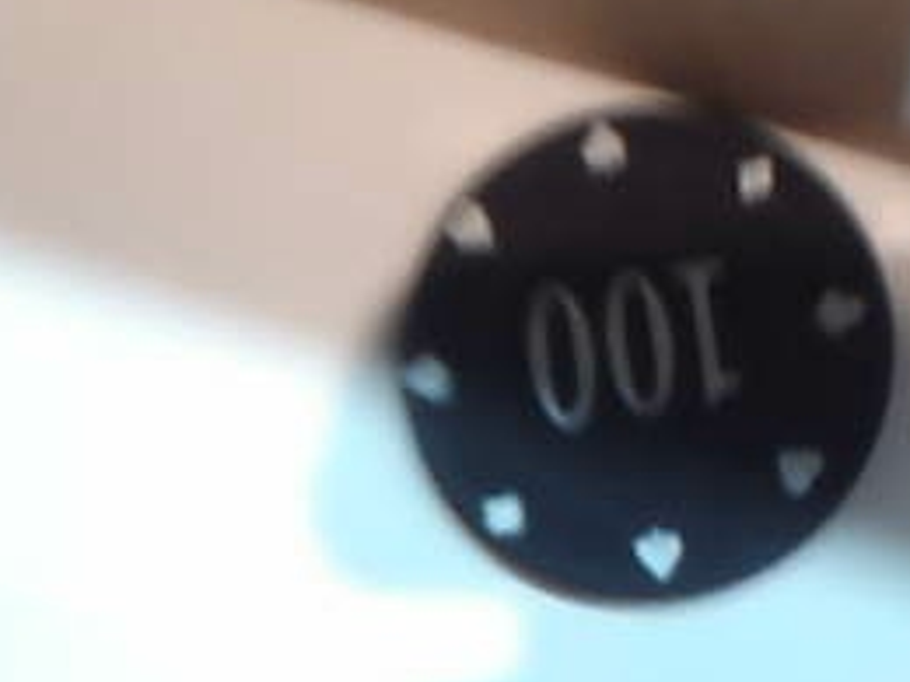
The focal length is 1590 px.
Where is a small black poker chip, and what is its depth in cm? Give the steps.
Location: (649, 320)
Opposite edges: (443, 491), (851, 220)
Span in the image = √((851 - 443)² + (491 - 220)²) = 490 px
Physical span ≈ 3.8 cm
Distance from the camera = focal length × physical span / span in the image = 1590 × 3.8 / 490 = 12.3 cm
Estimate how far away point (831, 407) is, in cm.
11.9
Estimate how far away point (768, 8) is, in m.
0.10
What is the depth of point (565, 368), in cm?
12.2
